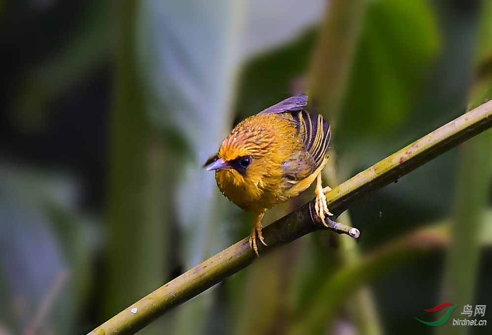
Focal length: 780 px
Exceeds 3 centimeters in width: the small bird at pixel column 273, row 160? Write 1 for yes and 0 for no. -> 1
